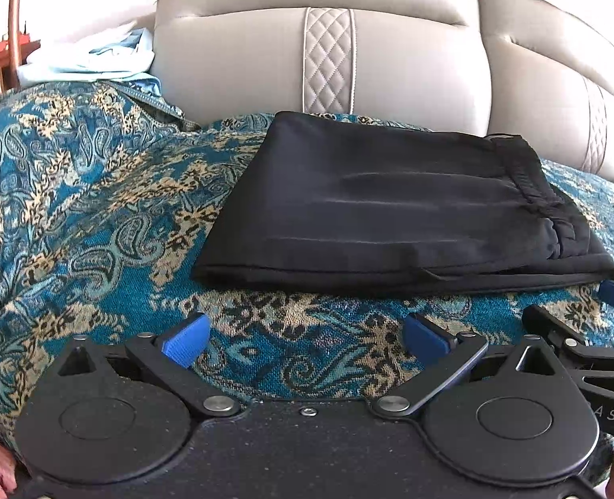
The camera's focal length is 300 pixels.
1. Depth to the black pants near x=390, y=209, please.
187mm
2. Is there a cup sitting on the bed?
No, there is no cup to be seen on the bed.
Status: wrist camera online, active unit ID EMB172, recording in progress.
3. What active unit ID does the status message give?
The active unit ID is EMB172.
4. Need depth of the teal paisley bedspread near x=90, y=201 from the camera.
272mm
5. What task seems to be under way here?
It looks like clothing is being folded on a bed.
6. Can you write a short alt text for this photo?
A gripper with blue-padded jaws faces a folded dark garment on a patterned bed.
7. What's the length of the vector from the black pants near x=390, y=209 to the teal paisley bedspread near x=90, y=201?
314mm
8. For this image, is the spot at pixel x=199, y=153 less than 660mm away from the camera? Write 1 for yes and 0 for no.
1
